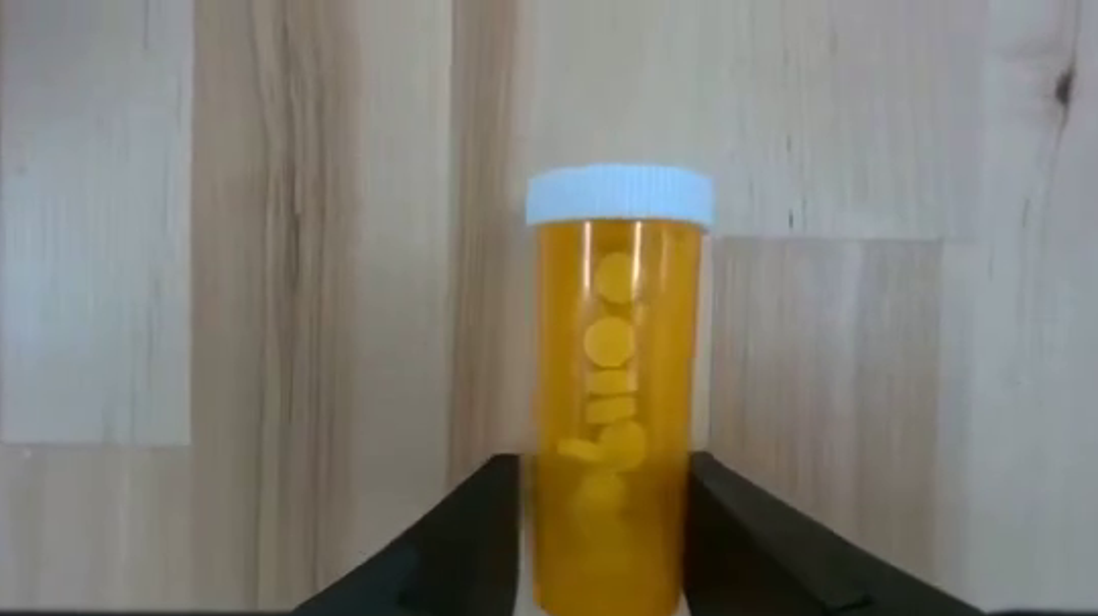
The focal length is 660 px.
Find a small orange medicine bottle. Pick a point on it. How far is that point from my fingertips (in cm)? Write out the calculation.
Where the fingertips would meet: at (597, 480), depth ~ 10.9 cm
Small orange medicine bottle: at (617, 216), depth ~ 8.7 cm
Forward = object depth - fingertip depth = 8.7 - 10.9 = -2.2 cm
Right of the fingertips ~ 0.1 cm
Down from the fingertips ~ -3.9 cm
Distance = sqrt(forward**2 + right**2 + down**2) = sqrt((-2.2)**2 + 0.1**2 + (-3.9)**2) = 4.5 cm
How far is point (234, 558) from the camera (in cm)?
10.6
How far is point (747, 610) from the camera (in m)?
0.074
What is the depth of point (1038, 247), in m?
0.101
